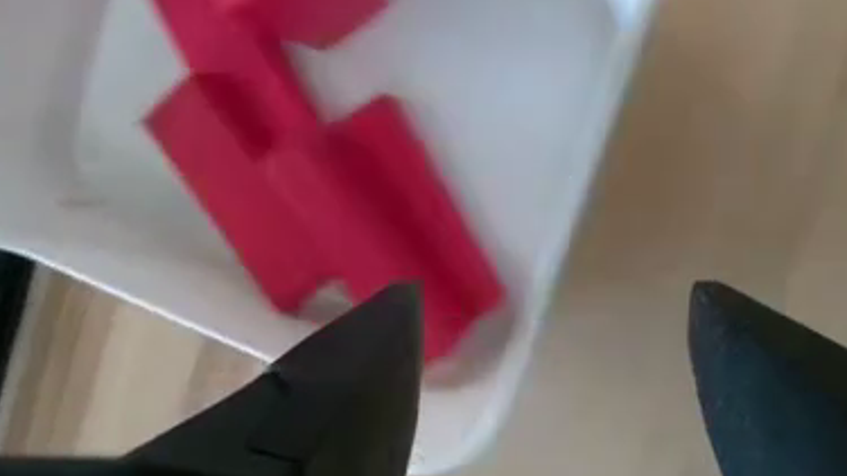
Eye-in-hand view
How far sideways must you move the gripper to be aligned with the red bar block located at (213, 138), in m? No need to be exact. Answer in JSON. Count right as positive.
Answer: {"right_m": -0.10}
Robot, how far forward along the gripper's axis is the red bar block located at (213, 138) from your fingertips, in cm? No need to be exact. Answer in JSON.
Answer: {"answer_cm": 12}
